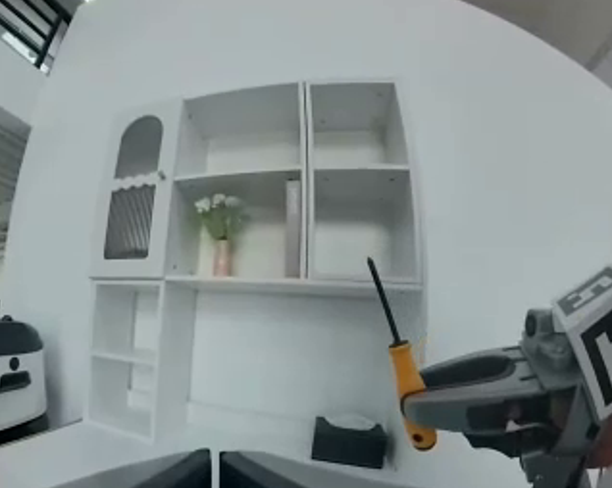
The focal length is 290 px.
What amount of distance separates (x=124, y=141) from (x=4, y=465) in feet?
3.486

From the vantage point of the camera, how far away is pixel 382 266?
0.978 metres

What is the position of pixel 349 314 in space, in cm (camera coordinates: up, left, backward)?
(-21.8, -14.3, -93.6)

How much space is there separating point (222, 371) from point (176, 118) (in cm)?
87.8

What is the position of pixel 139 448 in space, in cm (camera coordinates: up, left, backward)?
(-55.5, 42.5, -56.6)

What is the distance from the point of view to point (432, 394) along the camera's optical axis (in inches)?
7.88

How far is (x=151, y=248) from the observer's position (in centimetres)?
76.2

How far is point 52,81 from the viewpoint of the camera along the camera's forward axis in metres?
1.428

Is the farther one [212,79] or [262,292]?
[212,79]

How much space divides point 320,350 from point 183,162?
757 mm

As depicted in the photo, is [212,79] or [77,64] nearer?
[212,79]

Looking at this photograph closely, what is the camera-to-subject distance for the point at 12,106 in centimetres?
119.0

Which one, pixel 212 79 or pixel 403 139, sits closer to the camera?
pixel 403 139

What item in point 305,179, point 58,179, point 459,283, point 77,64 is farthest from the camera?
point 77,64

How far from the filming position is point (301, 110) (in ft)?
2.905

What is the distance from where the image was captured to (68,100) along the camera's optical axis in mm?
1329

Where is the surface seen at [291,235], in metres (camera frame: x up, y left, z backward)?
(0.023, 0.036, -0.777)

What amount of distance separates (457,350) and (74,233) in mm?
1584

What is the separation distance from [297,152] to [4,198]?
3.879 m

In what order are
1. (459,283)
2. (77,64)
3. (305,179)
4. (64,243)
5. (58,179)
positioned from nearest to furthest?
(305,179) < (459,283) < (64,243) < (58,179) < (77,64)

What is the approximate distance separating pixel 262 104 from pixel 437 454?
126.7cm

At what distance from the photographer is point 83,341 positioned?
36.04 inches

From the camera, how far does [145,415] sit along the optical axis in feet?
2.531
